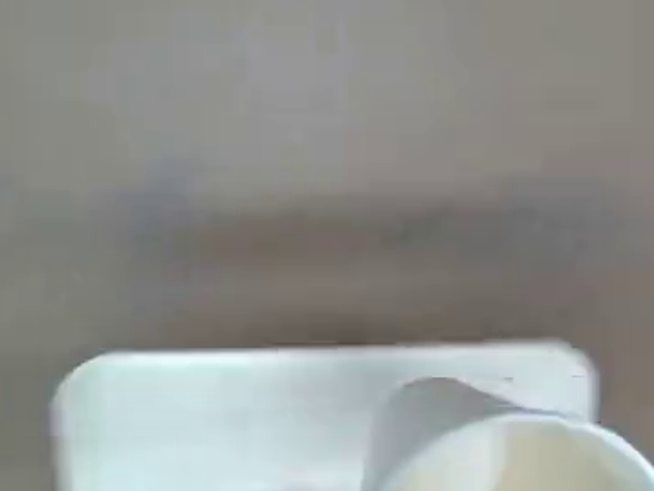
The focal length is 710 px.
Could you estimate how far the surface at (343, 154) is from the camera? about 39.0 cm
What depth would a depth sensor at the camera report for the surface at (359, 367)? about 40.2 cm
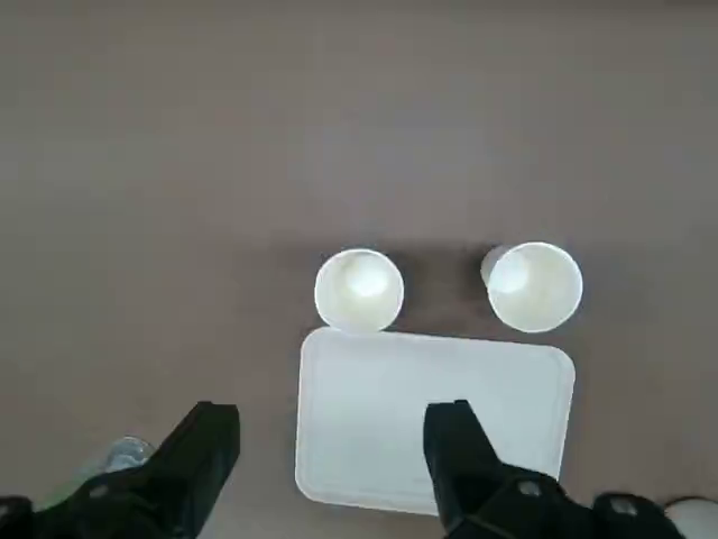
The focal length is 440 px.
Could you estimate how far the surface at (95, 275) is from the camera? about 51.1 cm
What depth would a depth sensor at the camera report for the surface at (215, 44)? about 46.2 cm
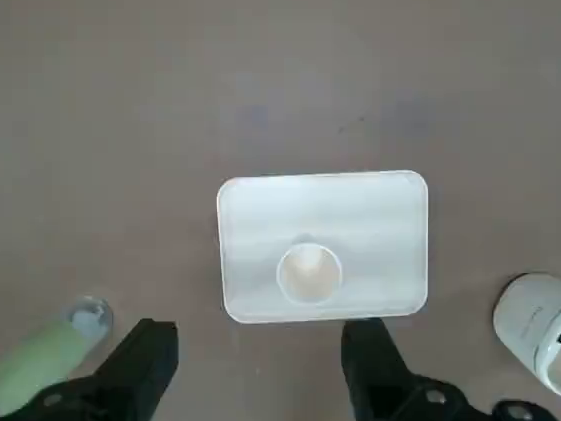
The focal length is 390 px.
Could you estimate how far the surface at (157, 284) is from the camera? about 59.0 cm
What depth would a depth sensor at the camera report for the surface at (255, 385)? about 61.1 cm
